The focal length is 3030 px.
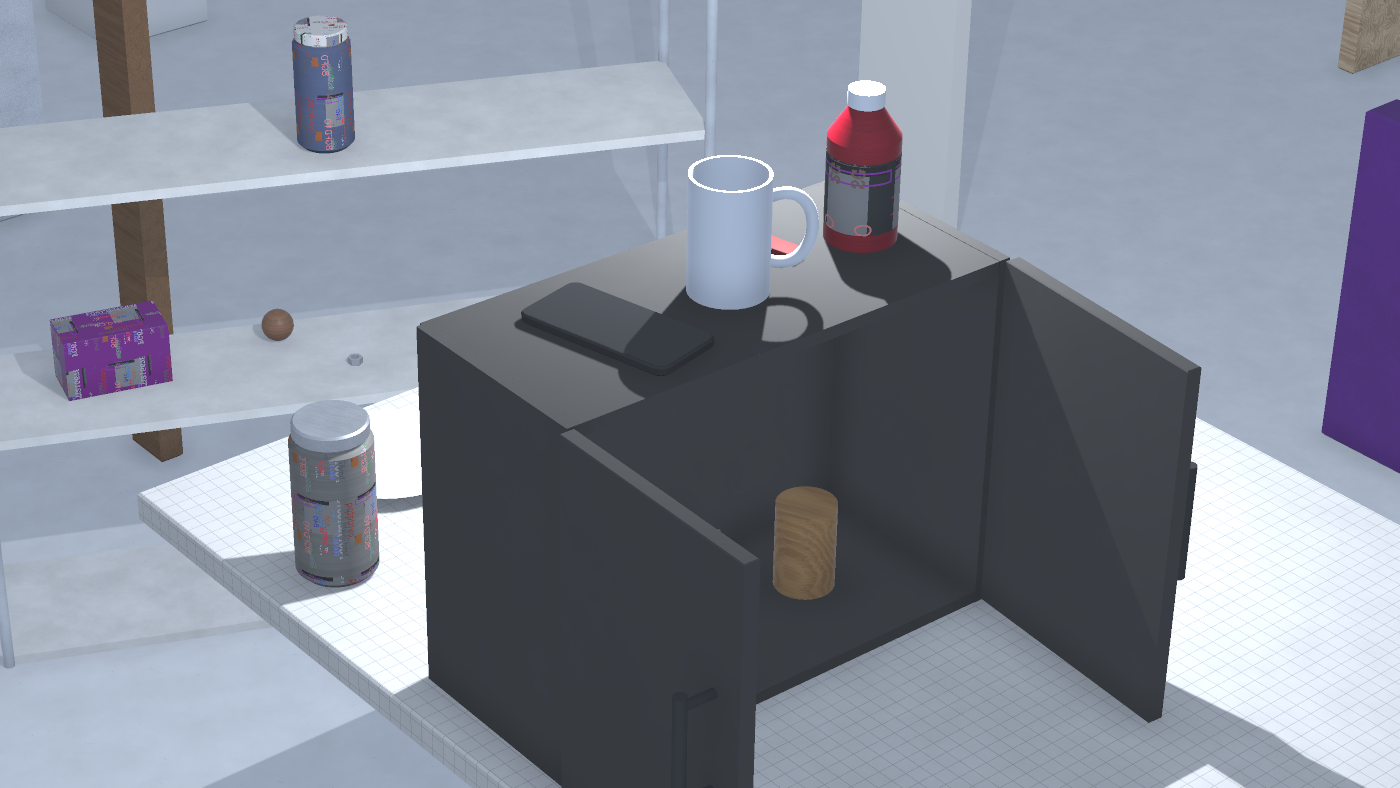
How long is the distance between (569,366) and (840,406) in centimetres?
44.5

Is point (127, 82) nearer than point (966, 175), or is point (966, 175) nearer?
point (127, 82)

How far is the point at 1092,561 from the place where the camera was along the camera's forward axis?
95.46 inches

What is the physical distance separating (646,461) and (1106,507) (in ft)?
1.28

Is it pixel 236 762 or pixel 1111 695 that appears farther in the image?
pixel 236 762

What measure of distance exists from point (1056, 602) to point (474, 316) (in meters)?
0.55

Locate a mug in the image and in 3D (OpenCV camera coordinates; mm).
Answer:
(737, 231), at (28, -123, 2298)

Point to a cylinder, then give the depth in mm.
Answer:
[805, 542], 2523 mm

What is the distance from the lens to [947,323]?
2484 millimetres

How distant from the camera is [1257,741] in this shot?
7.900ft

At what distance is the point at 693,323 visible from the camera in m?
2.31

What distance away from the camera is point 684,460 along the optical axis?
8.377ft

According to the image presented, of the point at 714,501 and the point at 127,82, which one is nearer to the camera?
the point at 714,501

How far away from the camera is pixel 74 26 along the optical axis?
537.5 centimetres

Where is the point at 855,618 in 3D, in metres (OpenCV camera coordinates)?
(0.130, 0.188, 2.528)

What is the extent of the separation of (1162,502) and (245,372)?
5.374 feet

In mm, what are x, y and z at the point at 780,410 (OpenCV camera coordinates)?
(69, 14, 2606)

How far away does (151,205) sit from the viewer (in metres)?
3.92

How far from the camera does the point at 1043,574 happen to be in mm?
2486
